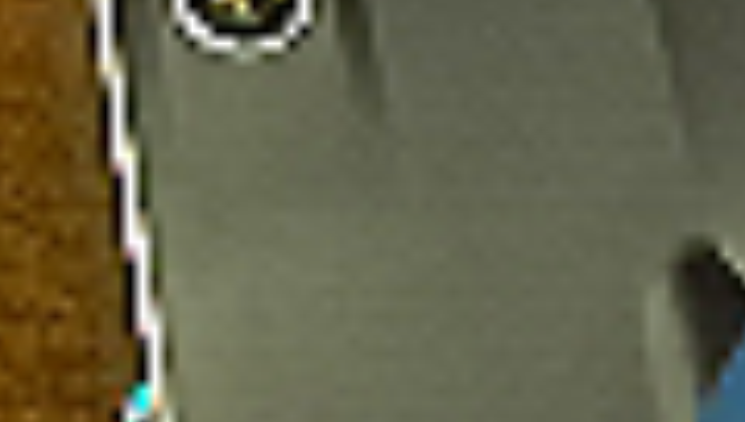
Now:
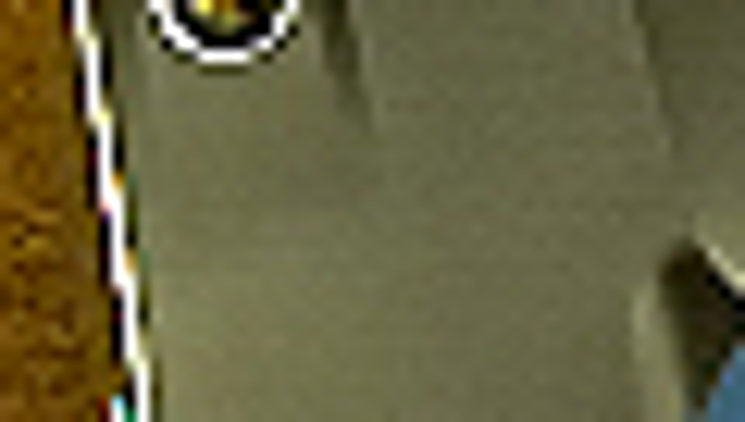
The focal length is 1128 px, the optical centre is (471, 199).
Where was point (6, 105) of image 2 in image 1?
[32, 195]
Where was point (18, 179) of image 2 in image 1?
[44, 271]
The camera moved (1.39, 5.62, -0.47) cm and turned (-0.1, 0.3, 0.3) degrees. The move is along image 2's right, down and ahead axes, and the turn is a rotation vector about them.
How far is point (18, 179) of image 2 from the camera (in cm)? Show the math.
In image 1: (44, 271)
Lens distortion: small
Corrected for the turn = (44, 271) rotated by (0.1, -0.3, -0.3) degrees = (38, 271)
Disparity in y = 271 − 179 = 92 px
Pixels from centre = 271 − 199 = 72 px
Depth = (focal length × move down − pixels from centre × move ahead) / disparity = (1128 × 5.62 − 72 × (-0.47)) / 92 = (6339.36 − (-33.84)) / 92 = 6373.2 / 92 = 69.3 cm
